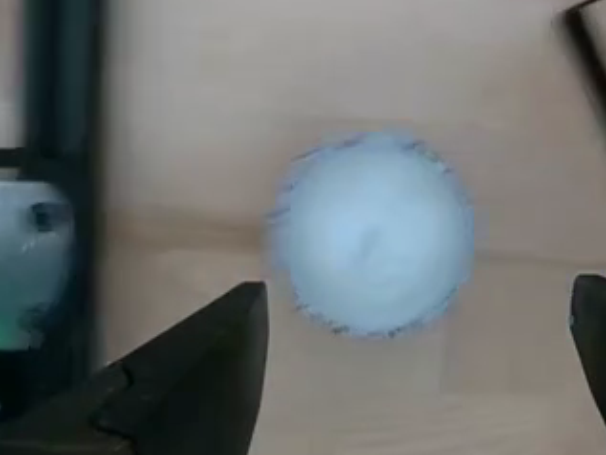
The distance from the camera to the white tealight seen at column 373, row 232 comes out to 0.18 m.
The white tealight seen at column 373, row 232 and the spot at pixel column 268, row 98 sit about 0.06 m from each other.
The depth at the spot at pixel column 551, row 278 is 0.21 m.
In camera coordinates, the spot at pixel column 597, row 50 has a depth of 0.20 m.
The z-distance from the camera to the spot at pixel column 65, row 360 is 0.19 m.
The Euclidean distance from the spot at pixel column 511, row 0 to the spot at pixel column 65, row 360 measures 0.18 m.
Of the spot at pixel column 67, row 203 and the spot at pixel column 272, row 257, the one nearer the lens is the spot at pixel column 67, row 203.
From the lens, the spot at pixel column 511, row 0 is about 0.20 m away.
